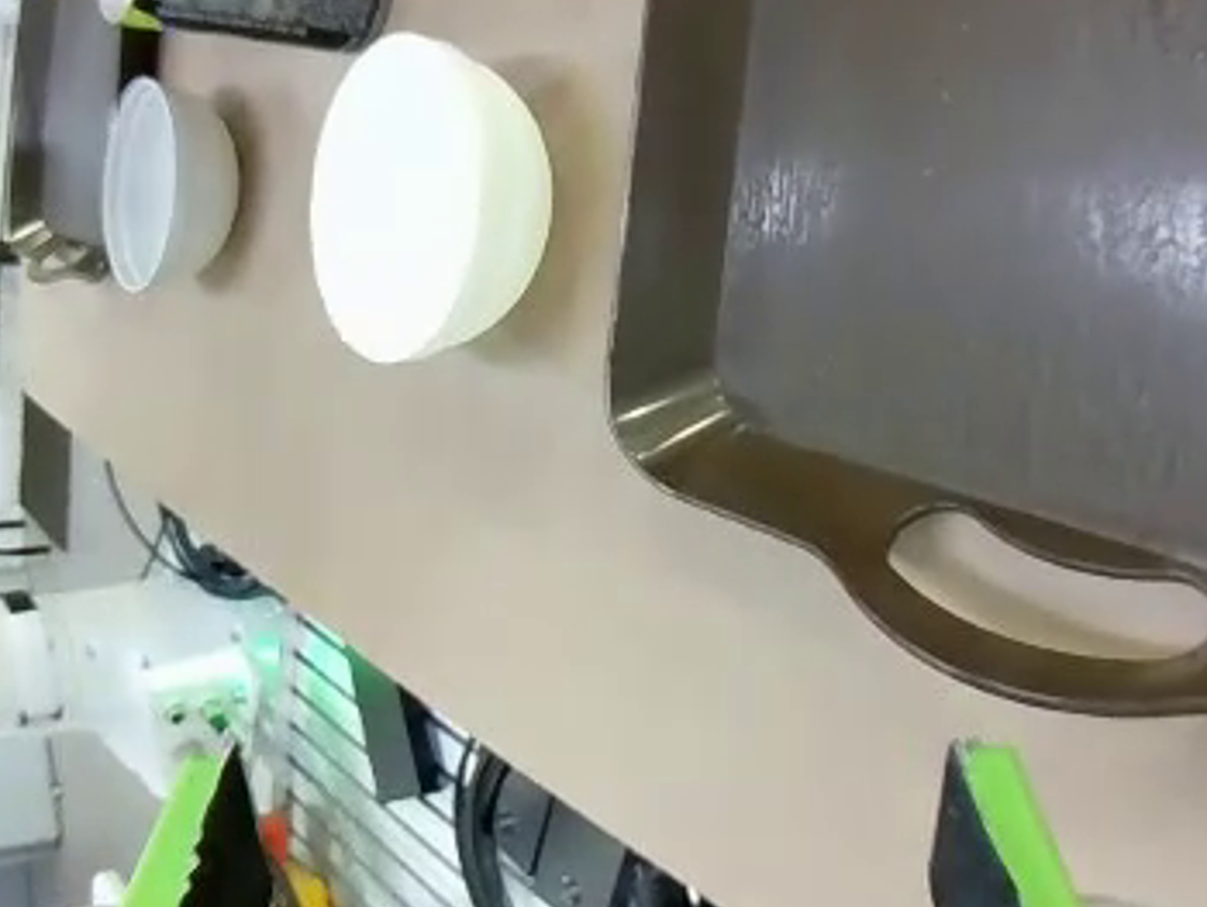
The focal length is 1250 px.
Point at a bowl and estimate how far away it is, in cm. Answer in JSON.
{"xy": [436, 181], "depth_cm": 40.0}
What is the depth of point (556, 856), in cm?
66.3
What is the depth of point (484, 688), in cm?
47.5
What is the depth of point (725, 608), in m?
0.372
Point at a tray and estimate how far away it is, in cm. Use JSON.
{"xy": [1150, 181], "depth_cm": 25.4}
